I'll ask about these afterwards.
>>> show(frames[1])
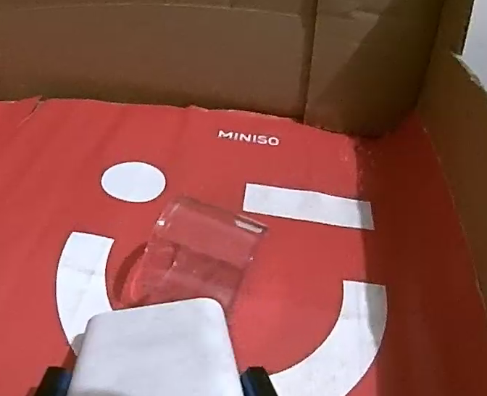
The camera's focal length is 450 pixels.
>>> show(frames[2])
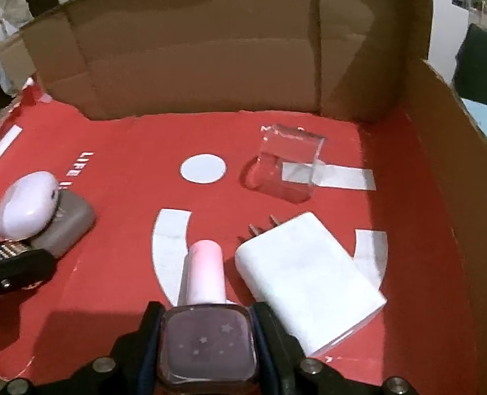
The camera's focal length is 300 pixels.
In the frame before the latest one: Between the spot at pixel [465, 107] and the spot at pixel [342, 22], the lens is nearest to the spot at pixel [465, 107].
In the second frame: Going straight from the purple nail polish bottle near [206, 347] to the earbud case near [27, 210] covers 5in.
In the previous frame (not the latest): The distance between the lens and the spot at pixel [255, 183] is 9in.
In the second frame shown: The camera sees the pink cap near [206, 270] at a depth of 5in.
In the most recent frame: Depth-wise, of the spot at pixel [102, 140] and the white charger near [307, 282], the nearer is the white charger near [307, 282].
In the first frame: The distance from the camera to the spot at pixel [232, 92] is 10in.
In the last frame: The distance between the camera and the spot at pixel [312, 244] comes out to 5in.
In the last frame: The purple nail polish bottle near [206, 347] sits 3in from the camera.
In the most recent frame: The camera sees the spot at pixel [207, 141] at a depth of 9in.
